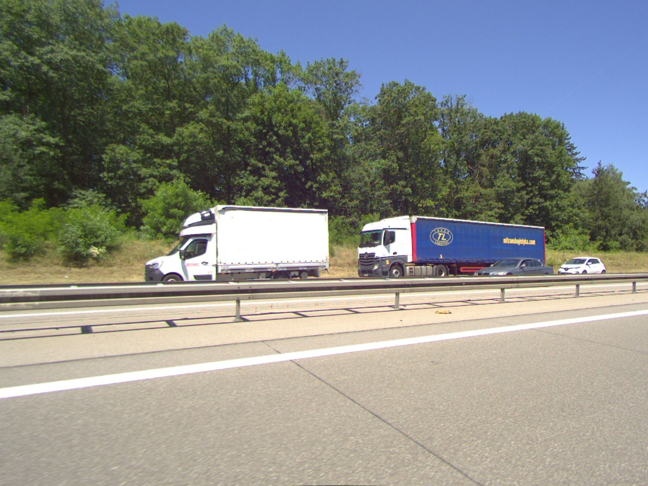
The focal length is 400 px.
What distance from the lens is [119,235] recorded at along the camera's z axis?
26.5 m

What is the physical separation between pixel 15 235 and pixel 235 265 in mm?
15496

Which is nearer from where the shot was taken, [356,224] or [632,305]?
[632,305]

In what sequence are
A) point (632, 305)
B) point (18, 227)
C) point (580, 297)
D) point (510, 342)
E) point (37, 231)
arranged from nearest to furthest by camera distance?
point (510, 342)
point (632, 305)
point (580, 297)
point (18, 227)
point (37, 231)

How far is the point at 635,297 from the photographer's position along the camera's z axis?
12219 mm

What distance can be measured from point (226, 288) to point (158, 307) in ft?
9.57

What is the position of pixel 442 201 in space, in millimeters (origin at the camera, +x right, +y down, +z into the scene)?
(16218, -5505, 53897)

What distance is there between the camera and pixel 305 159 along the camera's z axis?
1652 inches

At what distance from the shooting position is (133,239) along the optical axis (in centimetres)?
2754

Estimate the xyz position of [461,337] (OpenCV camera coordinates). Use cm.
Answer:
(226, 148, 644)

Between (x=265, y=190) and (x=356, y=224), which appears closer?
(x=356, y=224)

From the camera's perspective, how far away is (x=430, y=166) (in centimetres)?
5420

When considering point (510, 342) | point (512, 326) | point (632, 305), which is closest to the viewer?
point (510, 342)

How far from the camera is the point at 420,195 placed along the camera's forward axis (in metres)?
52.8

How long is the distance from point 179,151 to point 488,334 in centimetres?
4561

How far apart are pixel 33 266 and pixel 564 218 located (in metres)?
71.6

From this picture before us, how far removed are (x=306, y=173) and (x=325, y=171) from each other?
12.0 feet

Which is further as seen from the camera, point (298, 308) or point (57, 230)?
point (57, 230)

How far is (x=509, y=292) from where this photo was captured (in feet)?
43.6

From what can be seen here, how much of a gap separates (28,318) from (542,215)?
230ft

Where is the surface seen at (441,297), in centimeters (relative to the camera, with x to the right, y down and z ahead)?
(351, 155, 1176)

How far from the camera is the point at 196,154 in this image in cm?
4026

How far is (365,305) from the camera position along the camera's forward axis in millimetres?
9672
